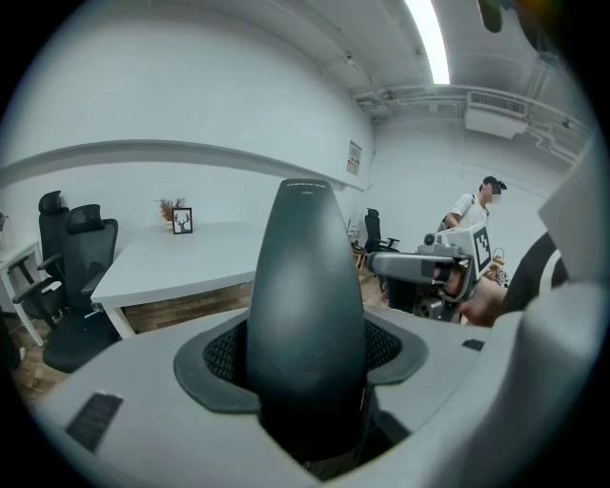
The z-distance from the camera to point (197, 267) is 0.54 metres.
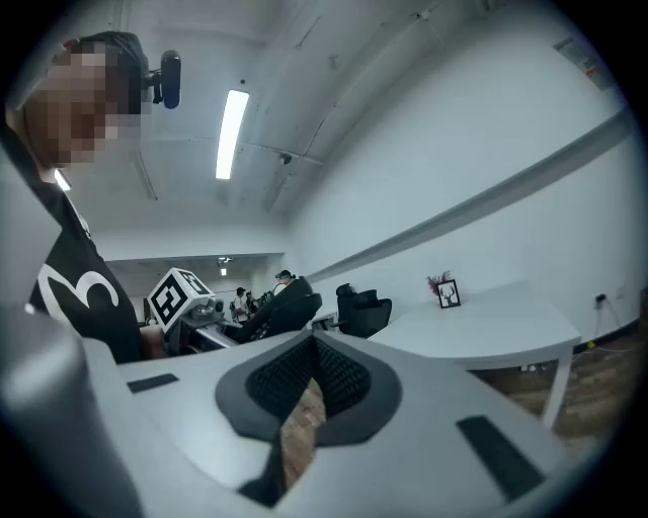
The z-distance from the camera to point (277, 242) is 2.95 metres.
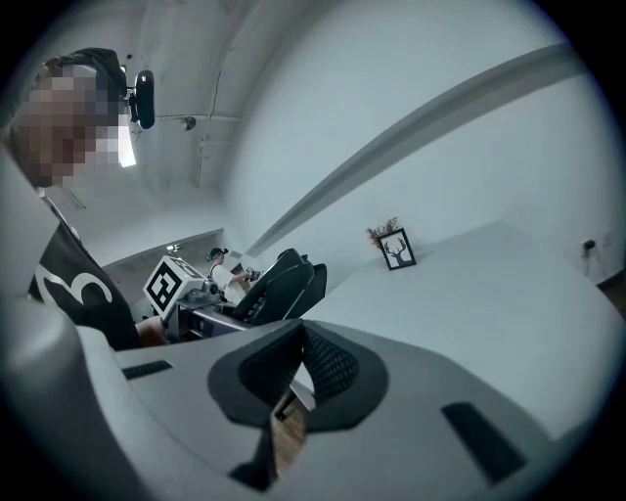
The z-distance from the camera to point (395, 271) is 0.69 metres.
